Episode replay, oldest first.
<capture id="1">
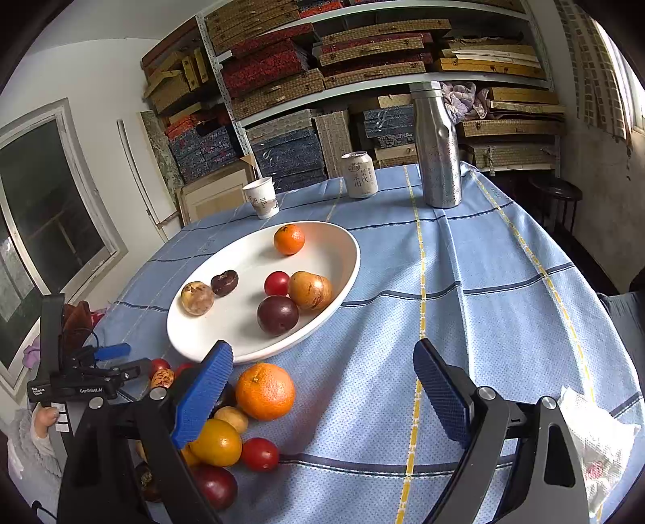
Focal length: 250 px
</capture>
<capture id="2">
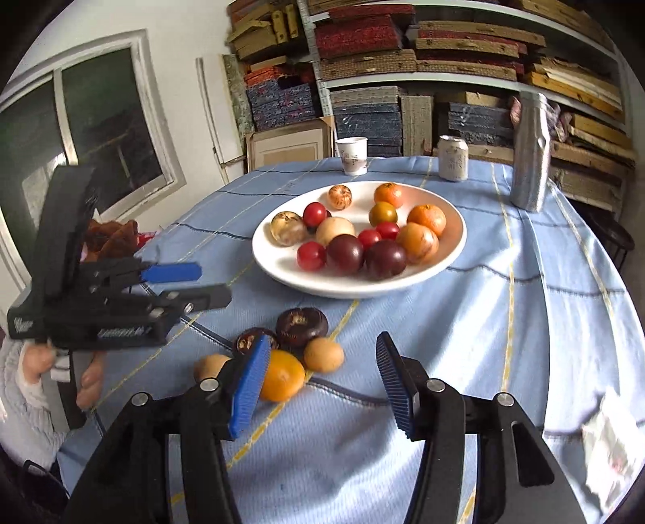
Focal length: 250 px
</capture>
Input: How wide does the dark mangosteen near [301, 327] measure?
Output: around 4.2 cm
